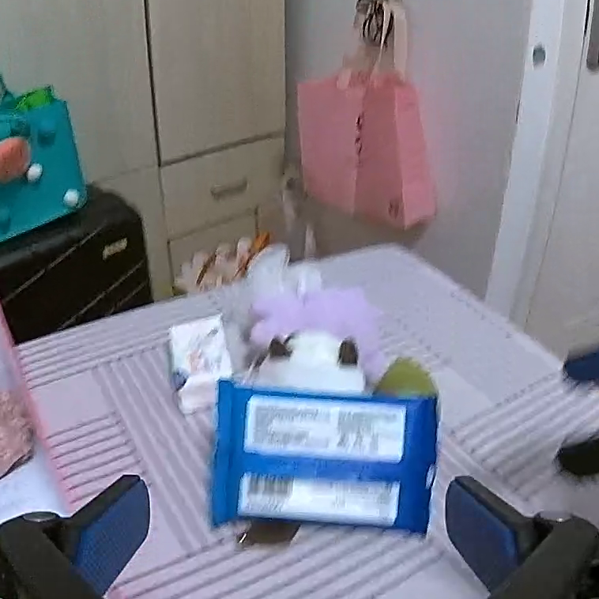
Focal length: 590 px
[request] Measure the blue packet seen at (308, 457) for me, longest side. Answer in mm. Roughly is fine. Spell it out.
[reply] One hundred twenty-nine millimetres
[request] Checking: how far is the pink bag seen at (361, 133) from my camera right now, in mm? Roughly is fine. Spell it out.
[reply] One thousand sixty-five millimetres
[request] The blue packet seen at (308, 457): how wide, in mm? Roughly is fine. Spell it out.
[reply] Seventy-three millimetres
[request] Based on this photo, what's the distance between the pink bag seen at (361, 133) and the blue packet seen at (308, 457), in mm? Roughly is fine. Spell it out.
[reply] Eight hundred seventy-seven millimetres
